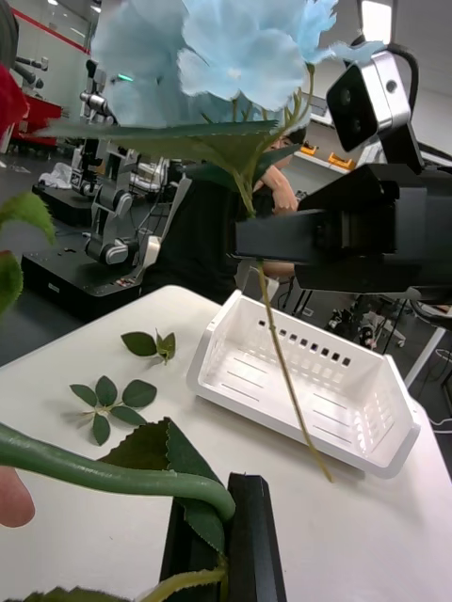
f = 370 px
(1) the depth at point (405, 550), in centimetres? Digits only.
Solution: 48
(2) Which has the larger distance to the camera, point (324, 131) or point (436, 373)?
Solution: point (324, 131)
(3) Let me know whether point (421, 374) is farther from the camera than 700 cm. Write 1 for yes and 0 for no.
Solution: 0
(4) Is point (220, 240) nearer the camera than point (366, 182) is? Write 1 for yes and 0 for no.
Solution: 0
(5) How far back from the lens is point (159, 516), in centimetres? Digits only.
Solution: 41
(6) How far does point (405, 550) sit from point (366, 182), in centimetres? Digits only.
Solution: 52
